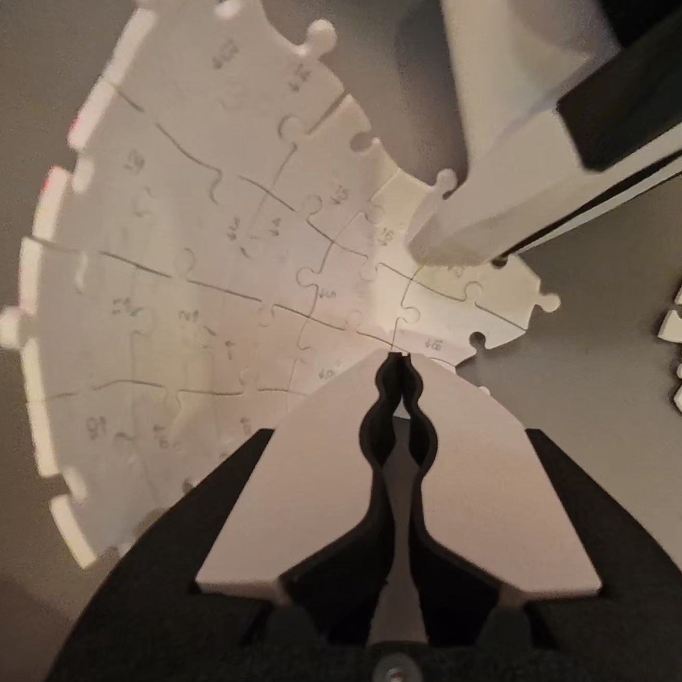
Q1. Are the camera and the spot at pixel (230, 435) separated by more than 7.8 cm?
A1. Yes.

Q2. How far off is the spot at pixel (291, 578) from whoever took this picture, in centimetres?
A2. Roughly 6.1 cm.

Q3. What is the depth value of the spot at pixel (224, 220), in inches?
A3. Roughly 4.2 in.

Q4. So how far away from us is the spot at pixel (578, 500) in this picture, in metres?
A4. Roughly 0.069 m.

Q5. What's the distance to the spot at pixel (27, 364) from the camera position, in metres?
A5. Roughly 0.074 m.

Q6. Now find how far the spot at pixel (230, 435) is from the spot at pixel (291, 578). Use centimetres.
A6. Roughly 6.5 cm.

